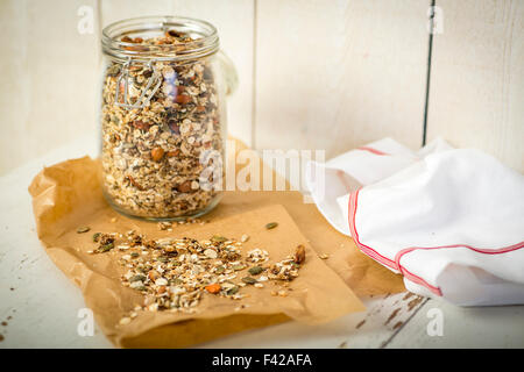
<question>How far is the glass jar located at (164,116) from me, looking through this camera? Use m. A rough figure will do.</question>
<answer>~0.73 m.</answer>
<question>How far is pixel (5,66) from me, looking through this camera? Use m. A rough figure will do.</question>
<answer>~0.99 m.</answer>
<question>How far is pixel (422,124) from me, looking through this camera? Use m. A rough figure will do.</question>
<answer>~0.86 m.</answer>
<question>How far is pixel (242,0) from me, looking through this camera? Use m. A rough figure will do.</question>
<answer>~0.89 m.</answer>
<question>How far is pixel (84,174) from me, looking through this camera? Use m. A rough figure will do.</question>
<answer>~0.81 m.</answer>
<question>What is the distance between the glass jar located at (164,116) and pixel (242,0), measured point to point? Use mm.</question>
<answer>~219 mm.</answer>
